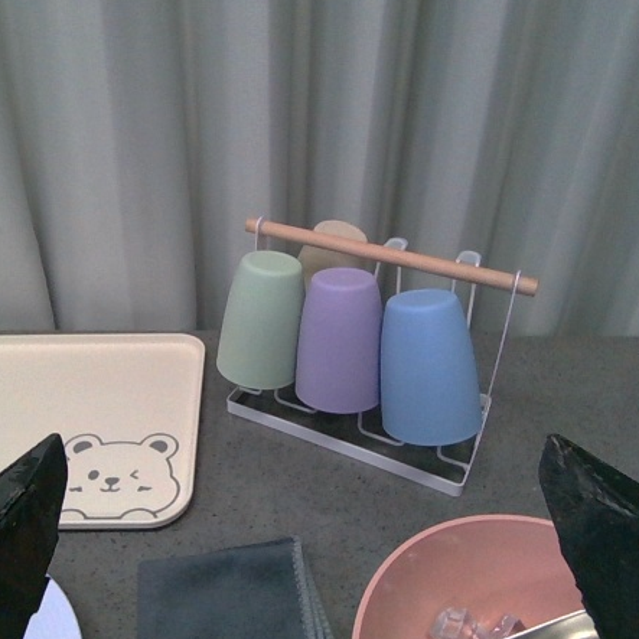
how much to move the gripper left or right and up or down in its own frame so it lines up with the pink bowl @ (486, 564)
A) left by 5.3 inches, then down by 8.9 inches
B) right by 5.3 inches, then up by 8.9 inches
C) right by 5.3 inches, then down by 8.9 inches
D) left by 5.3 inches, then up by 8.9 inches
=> C) right by 5.3 inches, then down by 8.9 inches
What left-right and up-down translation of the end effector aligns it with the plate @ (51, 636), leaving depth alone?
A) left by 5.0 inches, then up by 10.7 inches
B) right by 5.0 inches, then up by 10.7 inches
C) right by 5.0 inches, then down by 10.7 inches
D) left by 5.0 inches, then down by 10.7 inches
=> D) left by 5.0 inches, then down by 10.7 inches
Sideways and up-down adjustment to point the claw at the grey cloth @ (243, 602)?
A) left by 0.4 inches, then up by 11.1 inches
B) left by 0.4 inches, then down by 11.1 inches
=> B) left by 0.4 inches, then down by 11.1 inches
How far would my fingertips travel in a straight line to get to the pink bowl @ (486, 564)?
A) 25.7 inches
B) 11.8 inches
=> B) 11.8 inches
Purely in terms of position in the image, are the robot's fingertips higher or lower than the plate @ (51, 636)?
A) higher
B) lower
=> A) higher
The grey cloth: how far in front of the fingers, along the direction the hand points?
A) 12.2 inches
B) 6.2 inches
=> B) 6.2 inches
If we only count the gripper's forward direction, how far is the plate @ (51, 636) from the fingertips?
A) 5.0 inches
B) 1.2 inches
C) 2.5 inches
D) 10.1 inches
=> A) 5.0 inches
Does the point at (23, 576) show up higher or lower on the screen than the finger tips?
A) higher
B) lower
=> B) lower
